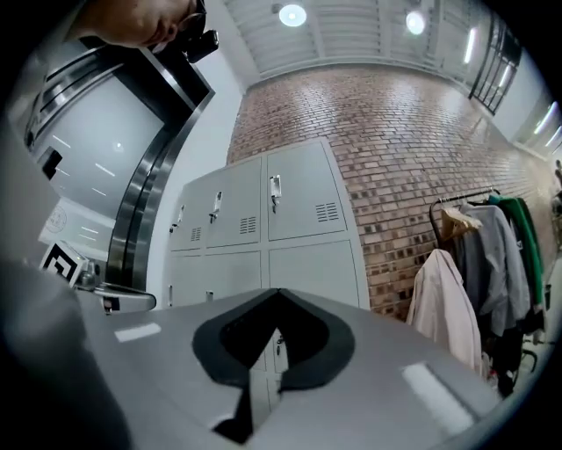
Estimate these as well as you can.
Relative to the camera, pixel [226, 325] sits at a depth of 2.0 in.
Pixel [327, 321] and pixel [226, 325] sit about 2.0 in from each other.
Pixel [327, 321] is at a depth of 2.3 in.
